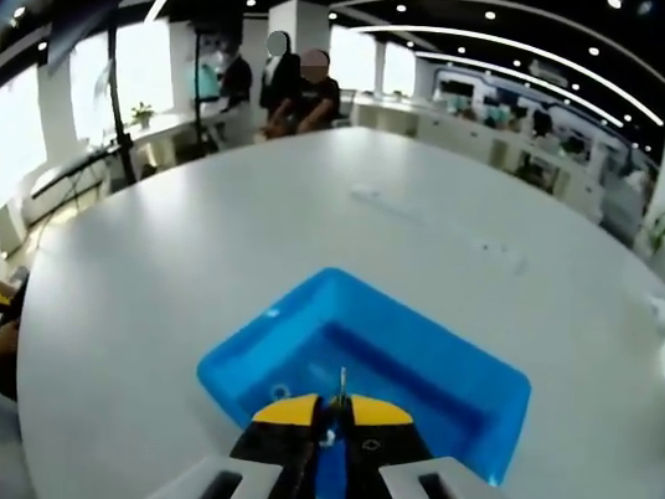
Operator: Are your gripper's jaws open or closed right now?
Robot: Closed, or very nearly closed
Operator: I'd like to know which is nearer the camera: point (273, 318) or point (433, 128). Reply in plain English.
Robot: The nearer one is point (273, 318).
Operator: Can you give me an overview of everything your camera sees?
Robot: A blue plastic tray sits on a large white table, with my black and yellow gripper over it and a small ring-shaped item inside. A pale, narrow object lies farther back on the table. Beyond it is a bright office with people, desks, windows, a plant and curved strip lights on a dark ceiling.
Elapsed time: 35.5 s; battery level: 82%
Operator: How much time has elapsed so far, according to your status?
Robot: 35.5 s
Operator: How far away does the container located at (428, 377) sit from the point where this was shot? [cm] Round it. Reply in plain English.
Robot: I'd estimate 16cm.
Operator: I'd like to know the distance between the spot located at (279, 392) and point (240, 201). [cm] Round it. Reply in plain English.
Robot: About 32cm apart.
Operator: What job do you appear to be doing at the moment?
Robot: Handling small items at a blue tray
